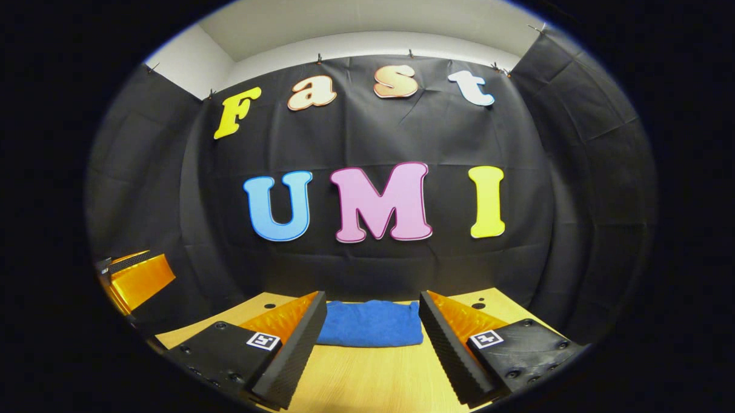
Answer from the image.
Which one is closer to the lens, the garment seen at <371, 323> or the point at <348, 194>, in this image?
garment seen at <371, 323>
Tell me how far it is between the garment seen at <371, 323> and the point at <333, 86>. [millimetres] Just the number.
1092
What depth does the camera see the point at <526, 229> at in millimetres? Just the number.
613
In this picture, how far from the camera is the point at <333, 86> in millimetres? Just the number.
710
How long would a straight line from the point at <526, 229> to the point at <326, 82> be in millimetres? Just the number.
1156
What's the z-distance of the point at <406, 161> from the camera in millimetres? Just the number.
684
